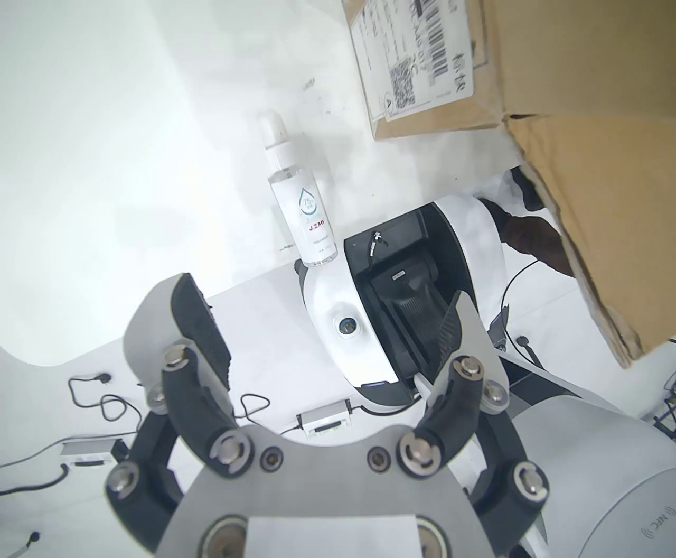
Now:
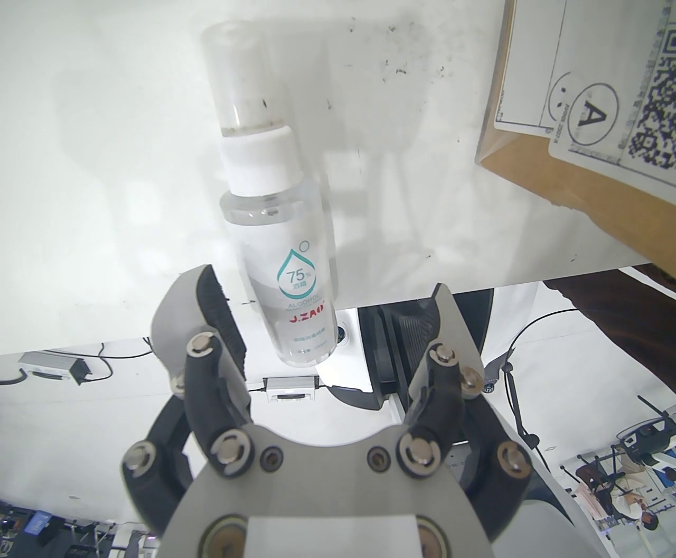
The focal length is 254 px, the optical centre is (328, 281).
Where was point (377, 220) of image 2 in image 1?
[338, 181]
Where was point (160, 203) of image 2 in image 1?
[233, 196]
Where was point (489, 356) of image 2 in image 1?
[487, 320]
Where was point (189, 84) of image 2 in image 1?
[244, 138]
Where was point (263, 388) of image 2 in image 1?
[298, 425]
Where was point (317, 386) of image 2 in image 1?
[350, 409]
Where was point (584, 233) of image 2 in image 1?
[454, 161]
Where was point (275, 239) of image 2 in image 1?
[294, 184]
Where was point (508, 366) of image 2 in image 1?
[523, 340]
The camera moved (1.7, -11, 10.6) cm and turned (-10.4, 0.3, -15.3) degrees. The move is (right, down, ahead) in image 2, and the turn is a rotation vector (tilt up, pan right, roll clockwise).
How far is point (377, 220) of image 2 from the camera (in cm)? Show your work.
Match in image 1: (338, 181)
Lens distortion: small
Without the rotation = (338, 181) rotated by (10.4, -0.3, 15.3) degrees = (373, 130)
Parallax in y = 130 - 220 = -90 px
Pixels from centre = 130 - 281 = -151 px
Depth = (focal length * move down - pixels from centre * move ahead) / parallax = (254 * (-11) - (-151) * 10.6) / (-90) = (-2794 - (-1600.6)) / (-90) = -1193.4 / (-90) = 13.3 cm
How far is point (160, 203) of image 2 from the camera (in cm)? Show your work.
Match in image 1: (233, 196)
Lens distortion: small
Without the rotation = (233, 196) rotated by (10.4, -0.3, 15.3) degrees = (257, 116)
Parallax in x = 257 - 160 = 97 px
Pixels from centre = 257 - 328 = -71 px
Depth = (focal length * move right - pixels from centre * move ahead) / parallax = (254 * 1.7 - (-71) * 10.6) / 97 = (431.8 - (-752.6)) / 97 = 1184.4 / 97 = 12.2 cm
